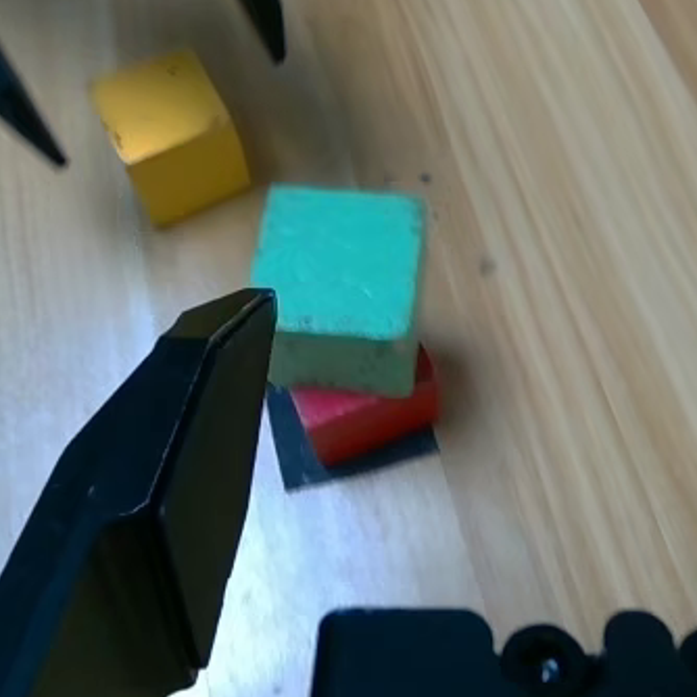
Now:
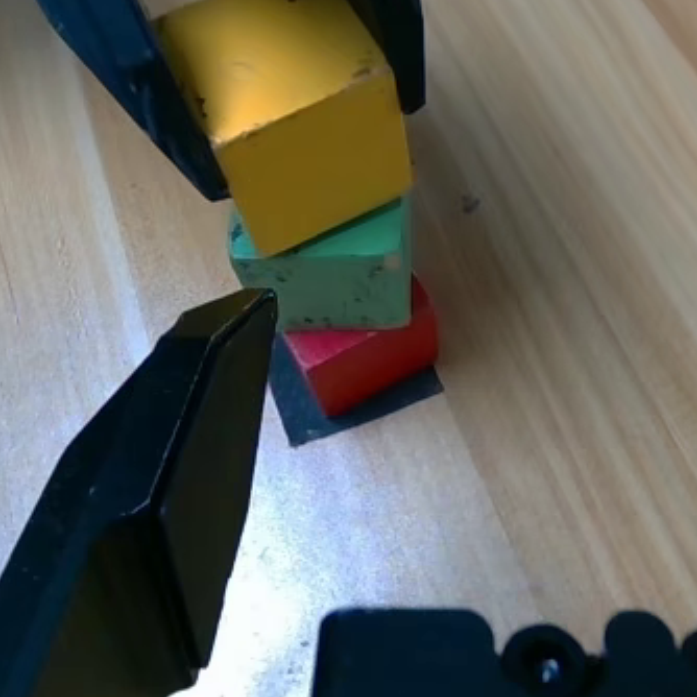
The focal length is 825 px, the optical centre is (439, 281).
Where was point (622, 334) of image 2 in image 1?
[621, 415]
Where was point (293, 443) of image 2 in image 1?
[288, 489]
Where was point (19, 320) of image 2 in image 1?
[37, 334]
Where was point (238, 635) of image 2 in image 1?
[215, 677]
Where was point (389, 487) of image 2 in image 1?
[375, 543]
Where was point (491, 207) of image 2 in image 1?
[506, 271]
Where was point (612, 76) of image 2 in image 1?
[640, 148]
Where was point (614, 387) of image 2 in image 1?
[606, 467]
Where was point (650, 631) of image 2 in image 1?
on the gripper
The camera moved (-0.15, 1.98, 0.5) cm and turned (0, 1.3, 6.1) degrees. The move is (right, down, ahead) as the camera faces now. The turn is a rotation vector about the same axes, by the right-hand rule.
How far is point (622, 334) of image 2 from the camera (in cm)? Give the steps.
Match in image 1: (621, 415)
Lens distortion: small
Corrected for the turn = (621, 415) rotated by (0, -1.3, -6.1) degrees = (615, 395)
Parallax in y = 395 - 334 = 61 px
Pixels from centre = 395 - 281 = 114 px
Depth = (focal length × move down - pixels from centre × move ahead) / parallax = (825 × 1.98 - 114 × 0.5) / 61 = (1633.5 - 57) / 61 = 1576.5 / 61 = 25.8 cm
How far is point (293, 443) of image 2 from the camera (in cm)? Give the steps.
Match in image 1: (288, 489)
Lens distortion: small
Corrected for the turn = (288, 489) rotated by (0, -1.3, -6.1) degrees = (292, 506)
Parallax in y = 506 - 443 = 63 px
Pixels from centre = 506 - 281 = 225 px
Depth = (focal length × move down - pixels from centre × move ahead) / parallax = (825 × 1.98 - 225 × 0.5) / 63 = (1633.5 - 112.5) / 63 = 1521 / 63 = 24.1 cm
